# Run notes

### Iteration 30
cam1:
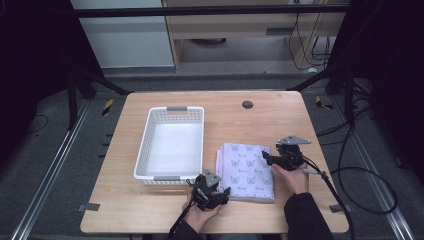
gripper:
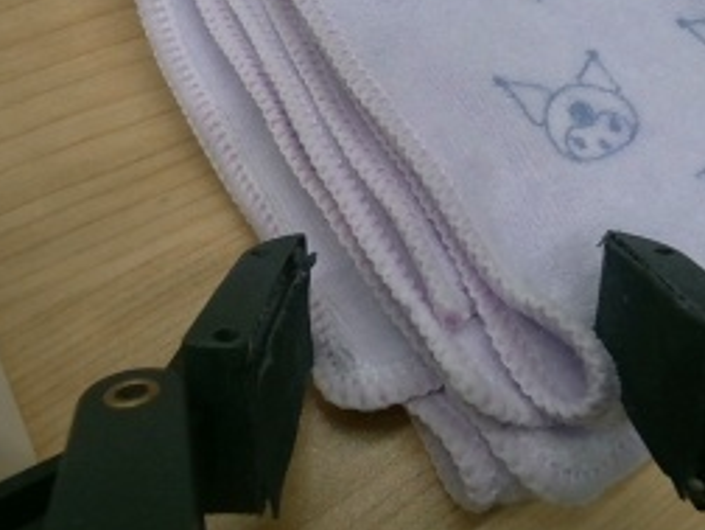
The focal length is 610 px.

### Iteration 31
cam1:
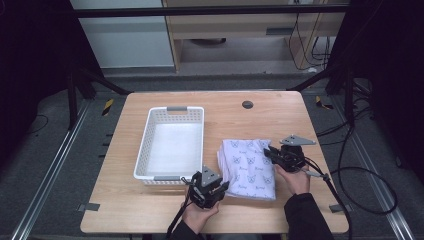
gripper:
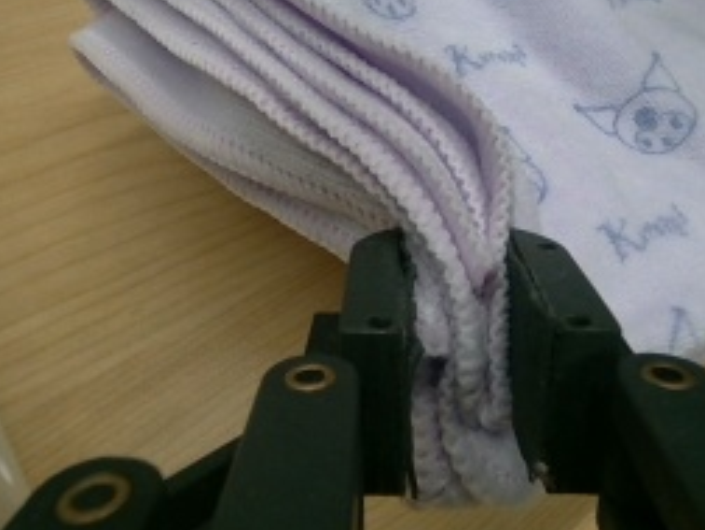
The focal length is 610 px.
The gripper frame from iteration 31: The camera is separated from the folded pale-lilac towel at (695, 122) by 15.8 cm.
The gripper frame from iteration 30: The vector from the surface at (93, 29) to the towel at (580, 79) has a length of 11.9 cm.
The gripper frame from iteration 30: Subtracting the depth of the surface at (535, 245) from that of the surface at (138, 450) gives -3.6 cm.
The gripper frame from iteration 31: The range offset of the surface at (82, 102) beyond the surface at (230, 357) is 4.4 cm.
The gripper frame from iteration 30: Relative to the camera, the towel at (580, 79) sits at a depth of 10.7 cm.
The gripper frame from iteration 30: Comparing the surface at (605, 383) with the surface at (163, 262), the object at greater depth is the surface at (163, 262).
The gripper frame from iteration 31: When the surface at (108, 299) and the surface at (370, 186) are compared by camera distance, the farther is the surface at (108, 299).
